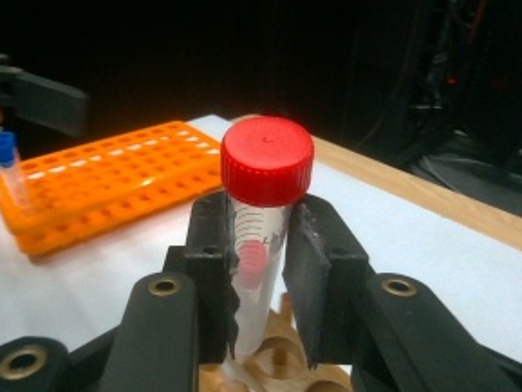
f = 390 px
Suppose a gap were cut just big enough for the red cap @ (266, 147) to drop through. Could the orange rack @ (103, 183) be dropped through it? Answer in JSON.

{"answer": "no"}

Held at the same distance in front of a wrist camera, which would block less of the view, the orange rack @ (103, 183) or the red cap @ (266, 147)? Answer in JSON.

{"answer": "the red cap"}

